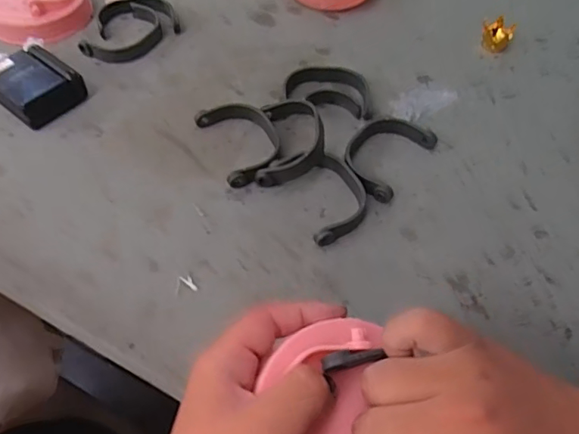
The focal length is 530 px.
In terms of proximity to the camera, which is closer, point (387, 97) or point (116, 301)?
point (116, 301)

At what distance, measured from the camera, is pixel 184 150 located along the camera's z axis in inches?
15.95

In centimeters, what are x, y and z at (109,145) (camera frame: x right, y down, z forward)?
(-13.9, -5.5, 40.6)

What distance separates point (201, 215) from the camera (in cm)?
37.0

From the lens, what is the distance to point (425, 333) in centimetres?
21.2

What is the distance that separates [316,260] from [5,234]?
0.21 meters

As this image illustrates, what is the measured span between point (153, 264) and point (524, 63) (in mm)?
369

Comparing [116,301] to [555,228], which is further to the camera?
[555,228]

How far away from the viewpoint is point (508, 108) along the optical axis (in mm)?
442

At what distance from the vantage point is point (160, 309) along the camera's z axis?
0.33 meters

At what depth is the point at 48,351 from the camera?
0.42 m

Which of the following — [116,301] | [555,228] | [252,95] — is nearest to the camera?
[116,301]

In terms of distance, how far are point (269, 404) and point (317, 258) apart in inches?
6.38

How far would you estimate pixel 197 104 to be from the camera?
0.44 metres

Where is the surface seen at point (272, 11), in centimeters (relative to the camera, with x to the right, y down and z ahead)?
(-1.6, -20.1, 51.5)

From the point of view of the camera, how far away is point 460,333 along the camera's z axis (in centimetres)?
21.9

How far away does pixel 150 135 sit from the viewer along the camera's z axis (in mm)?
412

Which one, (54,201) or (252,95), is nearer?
(54,201)

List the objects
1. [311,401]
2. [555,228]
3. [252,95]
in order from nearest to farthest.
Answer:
[311,401] → [555,228] → [252,95]

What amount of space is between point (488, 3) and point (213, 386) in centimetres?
46.8

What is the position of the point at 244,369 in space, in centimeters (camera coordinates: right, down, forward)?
(-2.0, 6.7, 23.0)

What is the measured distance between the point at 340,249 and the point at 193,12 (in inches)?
11.69

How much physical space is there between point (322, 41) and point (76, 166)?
0.25 m
